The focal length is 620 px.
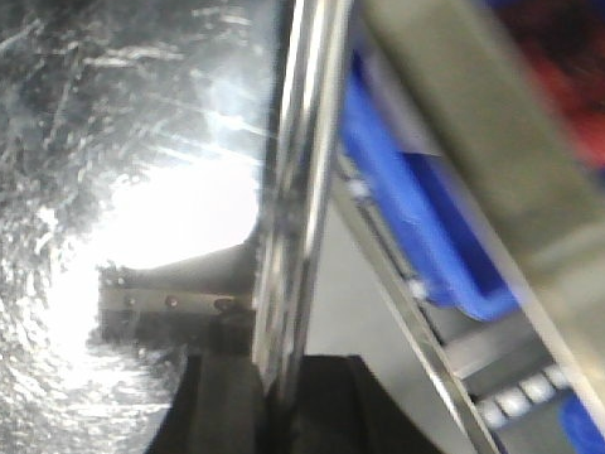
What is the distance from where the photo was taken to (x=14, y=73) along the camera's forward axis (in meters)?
0.096

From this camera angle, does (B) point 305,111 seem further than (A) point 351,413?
Yes

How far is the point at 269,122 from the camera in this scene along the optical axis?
0.332 feet

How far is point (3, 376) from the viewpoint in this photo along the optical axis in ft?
0.372

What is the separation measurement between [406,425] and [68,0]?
7.9 centimetres

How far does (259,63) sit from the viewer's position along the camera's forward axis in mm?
100

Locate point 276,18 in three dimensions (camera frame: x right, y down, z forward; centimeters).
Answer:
(-0.4, -3.2, 9.7)

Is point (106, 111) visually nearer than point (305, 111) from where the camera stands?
Yes

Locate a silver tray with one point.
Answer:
[57, 201]

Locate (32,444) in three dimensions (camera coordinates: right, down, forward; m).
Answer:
(-0.052, 0.042, 0.119)

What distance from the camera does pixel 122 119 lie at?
0.325ft

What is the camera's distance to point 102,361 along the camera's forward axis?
0.113 meters

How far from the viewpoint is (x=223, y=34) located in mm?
96

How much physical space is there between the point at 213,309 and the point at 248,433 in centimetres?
3.3

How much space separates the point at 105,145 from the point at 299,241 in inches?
1.68

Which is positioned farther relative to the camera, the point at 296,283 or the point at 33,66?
the point at 296,283

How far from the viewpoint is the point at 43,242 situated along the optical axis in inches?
4.14

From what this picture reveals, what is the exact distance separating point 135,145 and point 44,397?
0.052m
